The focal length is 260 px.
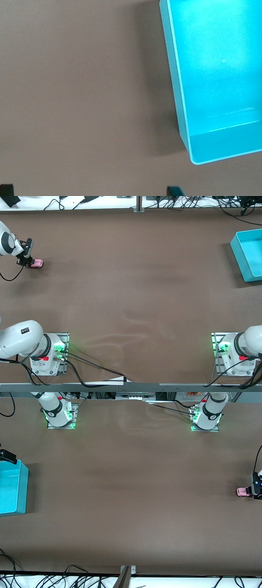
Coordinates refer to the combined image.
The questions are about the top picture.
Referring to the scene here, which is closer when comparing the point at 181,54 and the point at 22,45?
the point at 22,45

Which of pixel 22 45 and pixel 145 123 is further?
pixel 145 123

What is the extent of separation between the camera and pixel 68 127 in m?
0.56

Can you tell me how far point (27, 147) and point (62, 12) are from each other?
0.30 m

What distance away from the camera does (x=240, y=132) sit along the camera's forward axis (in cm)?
56.9

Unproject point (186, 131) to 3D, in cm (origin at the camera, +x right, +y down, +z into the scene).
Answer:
(9.8, 6.0, 47.3)

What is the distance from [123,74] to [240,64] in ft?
0.81

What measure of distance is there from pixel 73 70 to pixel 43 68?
0.202 ft

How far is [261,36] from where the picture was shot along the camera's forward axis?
55.1 cm

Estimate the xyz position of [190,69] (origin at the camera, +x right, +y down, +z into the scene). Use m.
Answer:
(0.123, -0.060, 0.552)

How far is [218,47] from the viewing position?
0.55m

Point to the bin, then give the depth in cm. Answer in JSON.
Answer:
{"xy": [175, 68], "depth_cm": 47.0}

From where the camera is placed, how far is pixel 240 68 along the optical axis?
0.56m

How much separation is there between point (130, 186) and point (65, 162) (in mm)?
162

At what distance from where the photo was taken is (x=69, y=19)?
0.50m

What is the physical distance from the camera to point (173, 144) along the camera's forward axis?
59.4 cm

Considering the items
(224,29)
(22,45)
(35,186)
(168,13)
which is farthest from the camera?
(35,186)

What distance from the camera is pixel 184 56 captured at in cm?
54.4
